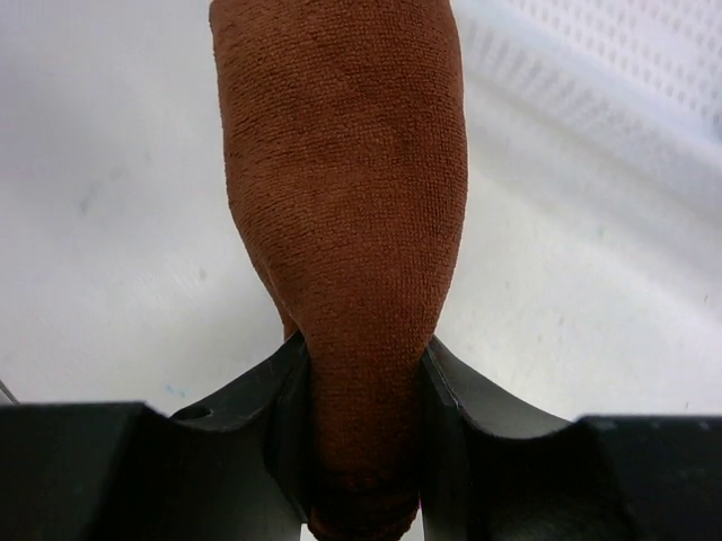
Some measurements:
proximity winner the spot at (237, 52) vs the spot at (510, 388): The spot at (237, 52).
proximity winner the spot at (93, 464) vs the spot at (236, 19): The spot at (93, 464).
the spot at (536, 109) camera range: 32.2 centimeters.
the spot at (150, 343) camera depth: 30.3 centimeters.
distance from the spot at (150, 343) to the spot at (237, 52): 24.3 centimeters.
